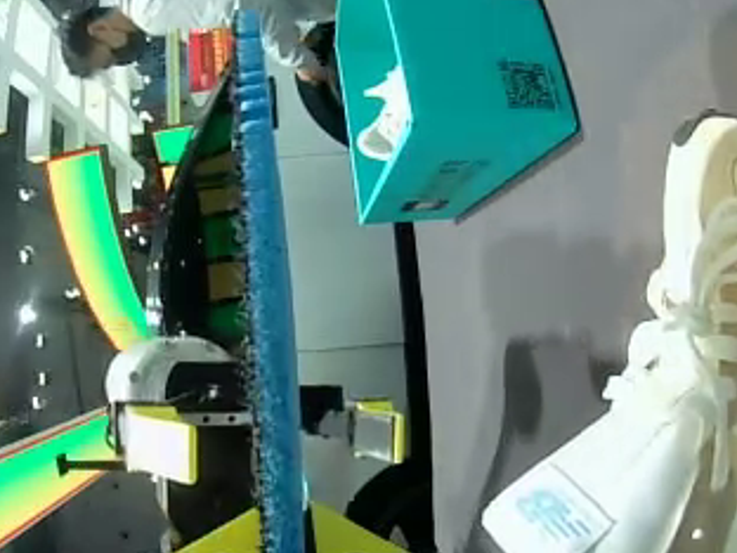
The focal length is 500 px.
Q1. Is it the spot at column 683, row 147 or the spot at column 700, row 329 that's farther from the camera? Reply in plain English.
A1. Comparing the spot at column 683, row 147 with the spot at column 700, row 329, the object at greater depth is the spot at column 683, row 147.

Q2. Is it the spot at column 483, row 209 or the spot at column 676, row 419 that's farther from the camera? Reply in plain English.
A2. Comparing the spot at column 483, row 209 with the spot at column 676, row 419, the object at greater depth is the spot at column 483, row 209.

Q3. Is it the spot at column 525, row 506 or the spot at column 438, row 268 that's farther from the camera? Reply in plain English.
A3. Comparing the spot at column 525, row 506 with the spot at column 438, row 268, the object at greater depth is the spot at column 438, row 268.

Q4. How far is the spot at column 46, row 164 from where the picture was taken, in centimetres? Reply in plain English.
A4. In camera coordinates, the spot at column 46, row 164 has a depth of 596.0 centimeters.

